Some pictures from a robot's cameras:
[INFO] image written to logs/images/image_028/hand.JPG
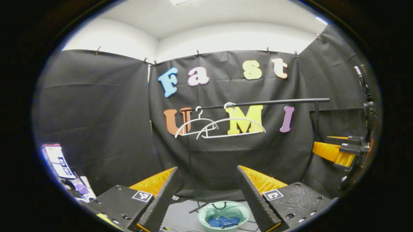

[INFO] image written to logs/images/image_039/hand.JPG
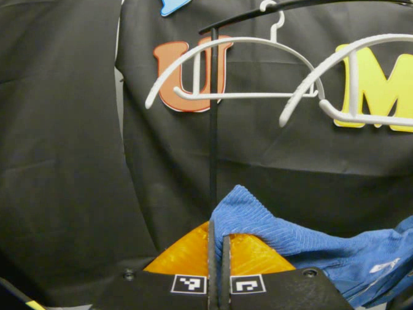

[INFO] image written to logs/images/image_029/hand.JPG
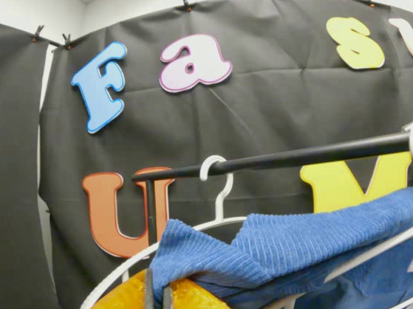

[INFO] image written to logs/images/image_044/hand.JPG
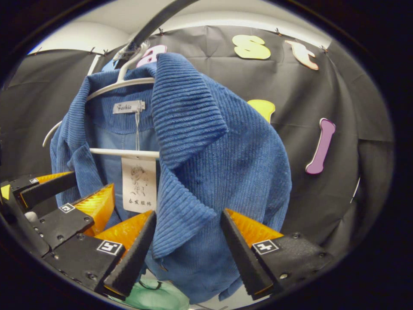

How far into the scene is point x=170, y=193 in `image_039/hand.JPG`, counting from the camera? Estimated at 0.767 m.
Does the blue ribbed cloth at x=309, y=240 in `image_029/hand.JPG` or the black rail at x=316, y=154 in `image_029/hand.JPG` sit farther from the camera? The black rail is further.
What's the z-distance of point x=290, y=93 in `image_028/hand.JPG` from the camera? I'd say 0.801 m.
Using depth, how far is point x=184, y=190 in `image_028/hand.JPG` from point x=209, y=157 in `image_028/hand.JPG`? The distance is about 0.659 m.
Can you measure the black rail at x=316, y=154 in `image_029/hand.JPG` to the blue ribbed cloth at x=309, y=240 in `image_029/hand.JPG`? Somewhere around 0.098 m.
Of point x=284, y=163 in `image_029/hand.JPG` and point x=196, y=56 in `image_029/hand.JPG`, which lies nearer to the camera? That would be point x=284, y=163 in `image_029/hand.JPG`.
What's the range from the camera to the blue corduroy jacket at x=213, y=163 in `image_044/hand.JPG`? 0.114 m from the camera.
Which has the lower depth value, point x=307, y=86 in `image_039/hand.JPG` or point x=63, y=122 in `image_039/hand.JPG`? Point x=307, y=86 in `image_039/hand.JPG` is in front.
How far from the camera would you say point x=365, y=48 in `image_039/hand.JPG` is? I'd say 0.317 m.
